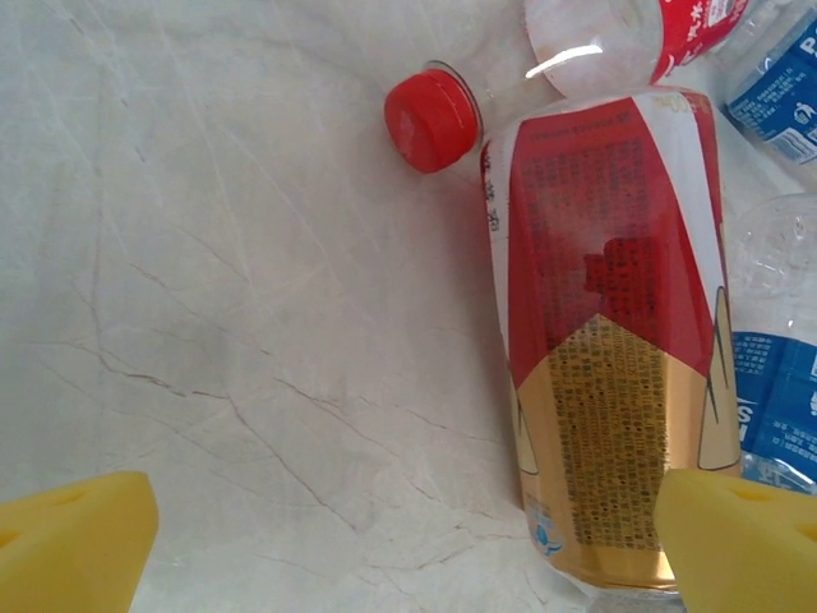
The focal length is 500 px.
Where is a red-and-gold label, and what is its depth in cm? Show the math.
Pixel: (613, 318)
Opposite edges: (508, 358), (731, 334)
Size in pixels = sqrt((731 - 508)**2 + (358 - 334)**2) = 224 px
Physical size ~ 6.2 cm
Distance from the camera = focal length * physical size / size in pixels = 500 * 6.2 / 224 = 13.8 cm
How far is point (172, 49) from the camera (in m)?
0.152
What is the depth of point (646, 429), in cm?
13.5
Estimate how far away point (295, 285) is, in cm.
16.1
